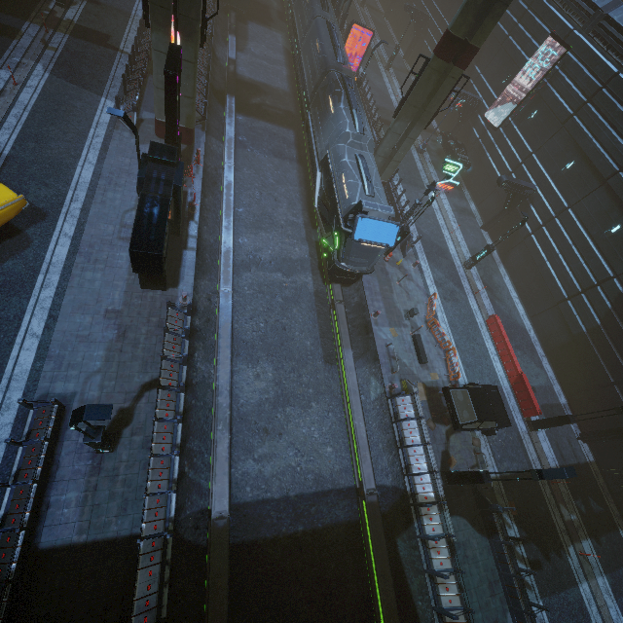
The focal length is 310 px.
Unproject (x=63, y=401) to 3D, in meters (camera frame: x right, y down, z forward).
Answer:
(-9.10, 3.31, 11.45)

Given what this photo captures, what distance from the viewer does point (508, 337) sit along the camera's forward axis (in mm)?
22531

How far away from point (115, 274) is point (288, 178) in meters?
14.4

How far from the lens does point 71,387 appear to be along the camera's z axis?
462 inches

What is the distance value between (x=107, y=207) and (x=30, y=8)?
17457mm

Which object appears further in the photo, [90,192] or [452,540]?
[90,192]

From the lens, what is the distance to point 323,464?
14.8 metres

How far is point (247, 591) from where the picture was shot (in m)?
11.7

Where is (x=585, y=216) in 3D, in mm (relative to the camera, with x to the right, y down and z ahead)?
(18941, -6560, 21531)

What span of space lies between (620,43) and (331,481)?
33208 mm

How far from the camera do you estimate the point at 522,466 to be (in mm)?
17594

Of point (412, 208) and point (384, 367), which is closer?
point (384, 367)

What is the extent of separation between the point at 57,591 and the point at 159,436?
15.6 feet

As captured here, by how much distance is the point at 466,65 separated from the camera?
17391 millimetres

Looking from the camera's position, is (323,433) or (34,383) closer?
(34,383)

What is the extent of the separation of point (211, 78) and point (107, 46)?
6.93 meters

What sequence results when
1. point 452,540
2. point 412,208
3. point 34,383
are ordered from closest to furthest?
point 34,383
point 452,540
point 412,208

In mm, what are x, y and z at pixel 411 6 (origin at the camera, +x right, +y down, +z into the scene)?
(11872, -36310, 37062)

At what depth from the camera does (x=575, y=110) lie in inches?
884

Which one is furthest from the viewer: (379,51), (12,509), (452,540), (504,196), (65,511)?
(379,51)

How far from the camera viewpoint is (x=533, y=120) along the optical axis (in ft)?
83.5

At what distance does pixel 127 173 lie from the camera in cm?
1714

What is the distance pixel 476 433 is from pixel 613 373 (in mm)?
10066
